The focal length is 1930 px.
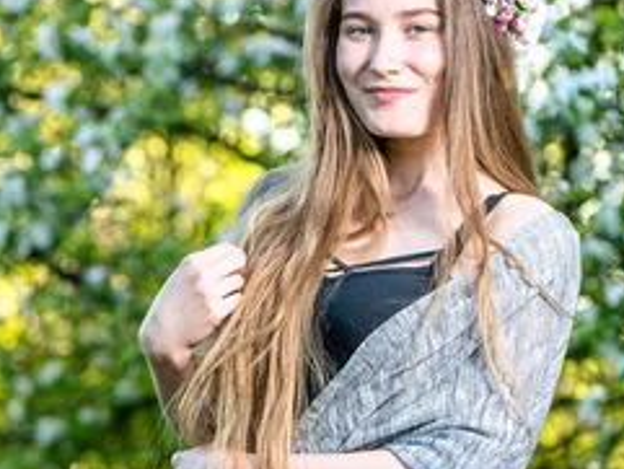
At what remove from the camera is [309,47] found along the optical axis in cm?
267

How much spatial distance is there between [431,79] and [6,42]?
2406 mm

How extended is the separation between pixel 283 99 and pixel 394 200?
2.04 metres

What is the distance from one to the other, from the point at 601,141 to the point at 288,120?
0.95m

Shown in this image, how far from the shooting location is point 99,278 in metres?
4.55

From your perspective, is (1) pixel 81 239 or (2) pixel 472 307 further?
(1) pixel 81 239

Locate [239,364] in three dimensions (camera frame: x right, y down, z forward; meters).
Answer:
(-0.09, 0.16, 2.40)

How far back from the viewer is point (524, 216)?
2451 millimetres

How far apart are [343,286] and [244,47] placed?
207 centimetres

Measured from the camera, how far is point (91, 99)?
4649 millimetres

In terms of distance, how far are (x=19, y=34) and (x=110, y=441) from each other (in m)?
1.03

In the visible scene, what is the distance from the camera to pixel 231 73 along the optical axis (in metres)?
4.55

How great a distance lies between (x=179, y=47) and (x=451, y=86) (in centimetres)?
194

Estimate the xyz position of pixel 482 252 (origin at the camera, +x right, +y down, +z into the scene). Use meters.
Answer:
(0.21, 0.02, 2.38)

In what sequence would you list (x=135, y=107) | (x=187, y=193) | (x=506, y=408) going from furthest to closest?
(x=187, y=193), (x=135, y=107), (x=506, y=408)

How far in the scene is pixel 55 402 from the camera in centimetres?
469

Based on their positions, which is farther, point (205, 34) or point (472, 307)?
point (205, 34)

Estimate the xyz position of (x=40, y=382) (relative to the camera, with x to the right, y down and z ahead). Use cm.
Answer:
(-67, 36, 470)

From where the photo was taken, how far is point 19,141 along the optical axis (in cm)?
446

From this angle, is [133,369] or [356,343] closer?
[356,343]

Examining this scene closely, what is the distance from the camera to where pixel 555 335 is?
239cm

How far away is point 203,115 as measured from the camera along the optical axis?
15.5 ft

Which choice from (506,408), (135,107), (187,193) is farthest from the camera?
(187,193)
